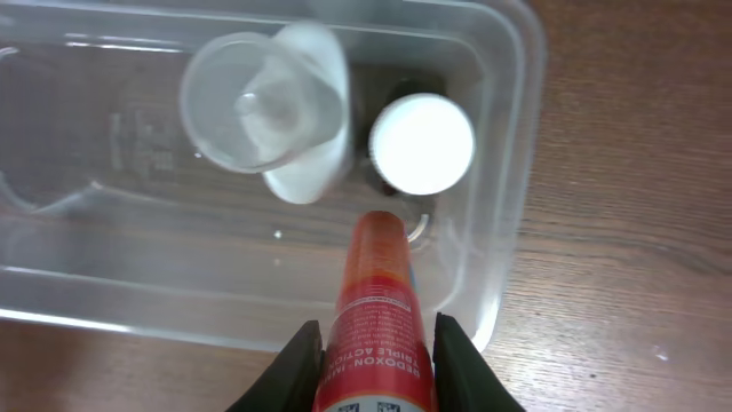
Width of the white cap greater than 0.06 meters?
No.
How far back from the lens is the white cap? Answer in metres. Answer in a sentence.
The white cap sits 0.108 meters from the camera.
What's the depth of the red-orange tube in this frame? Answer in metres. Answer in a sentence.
From the lens, the red-orange tube is about 0.095 meters away.
